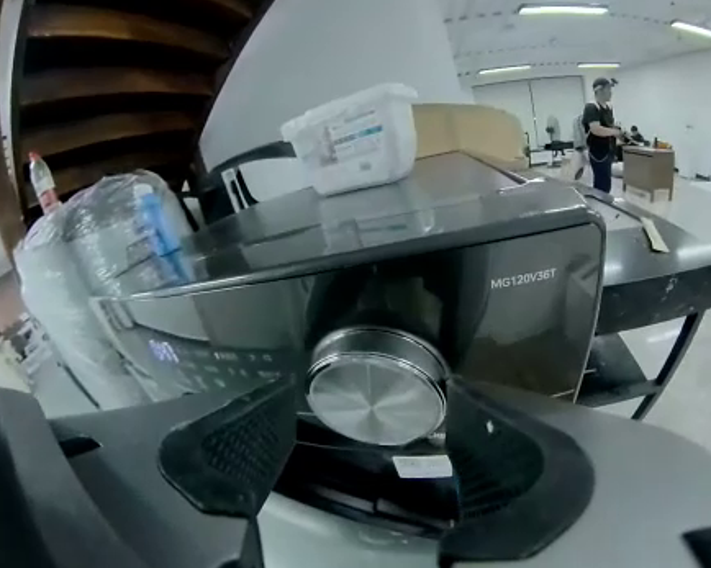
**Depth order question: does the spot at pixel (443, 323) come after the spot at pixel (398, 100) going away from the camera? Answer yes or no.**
No

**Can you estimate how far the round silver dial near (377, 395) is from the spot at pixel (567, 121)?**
Roughly 779.1 cm.

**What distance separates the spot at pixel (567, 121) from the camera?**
Close to 415.3 cm.

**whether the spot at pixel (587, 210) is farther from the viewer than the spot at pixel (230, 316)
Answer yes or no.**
No

